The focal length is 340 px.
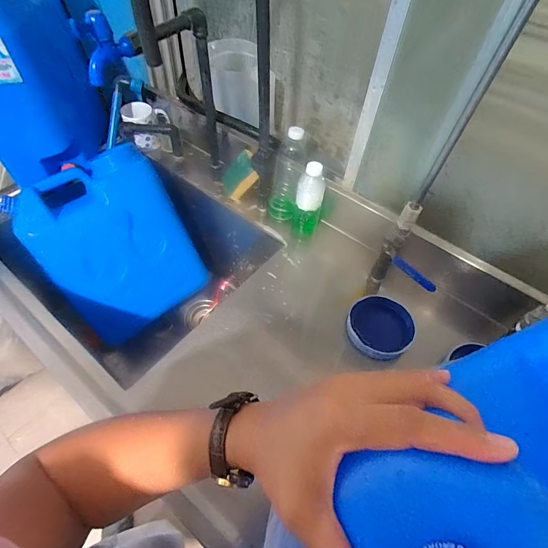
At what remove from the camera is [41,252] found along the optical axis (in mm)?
711

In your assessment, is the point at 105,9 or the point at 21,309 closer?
the point at 21,309

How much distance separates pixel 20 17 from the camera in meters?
0.631

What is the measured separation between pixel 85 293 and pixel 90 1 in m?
0.717

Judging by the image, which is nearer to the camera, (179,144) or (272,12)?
(272,12)

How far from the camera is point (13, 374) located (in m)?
1.292

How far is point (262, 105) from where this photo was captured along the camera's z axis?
0.599 meters

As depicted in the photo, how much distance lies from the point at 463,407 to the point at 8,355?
56.06 inches

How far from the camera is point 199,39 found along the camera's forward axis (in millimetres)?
585

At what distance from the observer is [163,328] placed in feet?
3.300

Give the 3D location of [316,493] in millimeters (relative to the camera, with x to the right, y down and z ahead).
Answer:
(22, 115, 176)

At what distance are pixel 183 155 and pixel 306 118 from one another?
1.193 ft

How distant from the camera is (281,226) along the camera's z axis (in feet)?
2.740

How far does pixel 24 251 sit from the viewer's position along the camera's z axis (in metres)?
0.713

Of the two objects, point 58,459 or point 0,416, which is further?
point 0,416

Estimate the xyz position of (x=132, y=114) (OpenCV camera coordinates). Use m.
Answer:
(-0.378, -0.426, 0.896)

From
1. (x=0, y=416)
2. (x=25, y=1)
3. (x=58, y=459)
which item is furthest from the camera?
(x=0, y=416)

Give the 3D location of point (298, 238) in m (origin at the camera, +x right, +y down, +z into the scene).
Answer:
(0.058, -0.084, 0.798)

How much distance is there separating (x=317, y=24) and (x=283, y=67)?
12.3 centimetres

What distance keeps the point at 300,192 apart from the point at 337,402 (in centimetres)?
55.3

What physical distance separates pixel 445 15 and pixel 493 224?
0.363 m

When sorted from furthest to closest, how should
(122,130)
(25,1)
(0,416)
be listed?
1. (0,416)
2. (122,130)
3. (25,1)

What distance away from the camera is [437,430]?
0.156 meters
